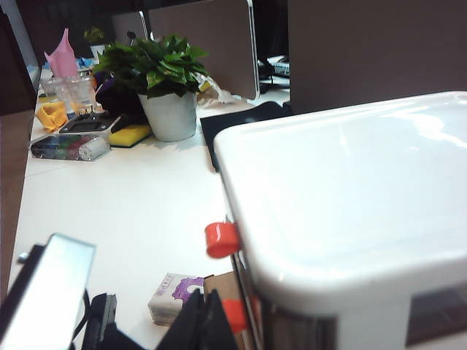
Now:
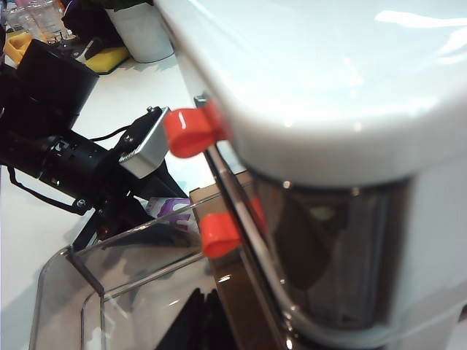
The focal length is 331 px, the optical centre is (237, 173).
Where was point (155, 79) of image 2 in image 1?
[172, 158]
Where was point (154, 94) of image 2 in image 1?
[171, 173]
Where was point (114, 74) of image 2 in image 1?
[135, 148]
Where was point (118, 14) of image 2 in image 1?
[150, 100]
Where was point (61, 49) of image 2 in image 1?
[90, 121]
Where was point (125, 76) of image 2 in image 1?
[144, 152]
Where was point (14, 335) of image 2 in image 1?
out of view
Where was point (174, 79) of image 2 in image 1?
[191, 162]
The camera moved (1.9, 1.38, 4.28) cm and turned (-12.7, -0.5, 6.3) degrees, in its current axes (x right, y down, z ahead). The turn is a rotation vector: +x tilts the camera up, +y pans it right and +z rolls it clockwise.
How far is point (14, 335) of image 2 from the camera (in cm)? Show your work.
Same point in image 1: out of view, so can't triangulate
Depth by eye: about 31.1 cm
